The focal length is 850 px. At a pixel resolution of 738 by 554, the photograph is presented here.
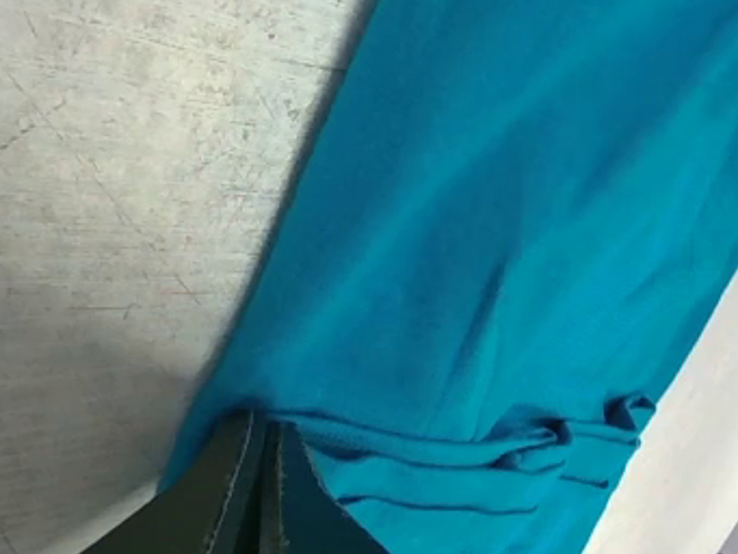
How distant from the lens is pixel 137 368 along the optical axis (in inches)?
4.96

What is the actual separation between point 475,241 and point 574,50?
4.0 centimetres

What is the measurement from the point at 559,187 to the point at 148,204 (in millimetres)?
98

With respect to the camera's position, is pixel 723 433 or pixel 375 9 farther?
pixel 723 433

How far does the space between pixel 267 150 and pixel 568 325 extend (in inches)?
4.72

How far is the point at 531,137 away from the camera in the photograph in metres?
0.170

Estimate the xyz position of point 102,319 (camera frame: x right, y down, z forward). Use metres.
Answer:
(-0.038, 0.006, 0.117)

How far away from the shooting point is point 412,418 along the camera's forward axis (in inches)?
7.00

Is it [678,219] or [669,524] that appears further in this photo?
[669,524]

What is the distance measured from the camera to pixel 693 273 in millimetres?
271

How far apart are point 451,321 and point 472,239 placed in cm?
1.7

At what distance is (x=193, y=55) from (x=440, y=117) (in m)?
0.049

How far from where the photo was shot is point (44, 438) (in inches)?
4.66

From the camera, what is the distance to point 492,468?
21.3 cm

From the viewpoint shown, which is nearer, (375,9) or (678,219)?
(375,9)

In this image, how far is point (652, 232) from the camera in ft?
0.749

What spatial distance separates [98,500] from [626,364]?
0.607 feet

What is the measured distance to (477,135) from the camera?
0.502 ft

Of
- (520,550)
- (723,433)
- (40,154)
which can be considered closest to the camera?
(40,154)

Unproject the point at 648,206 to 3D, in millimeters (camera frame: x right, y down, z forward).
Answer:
(69, -17, 219)

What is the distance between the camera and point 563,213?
18.7 cm

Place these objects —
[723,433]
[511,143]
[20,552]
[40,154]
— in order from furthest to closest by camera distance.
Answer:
[723,433]
[511,143]
[20,552]
[40,154]

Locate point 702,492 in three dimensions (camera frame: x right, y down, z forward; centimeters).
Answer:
(19.2, 12.5, 49.8)
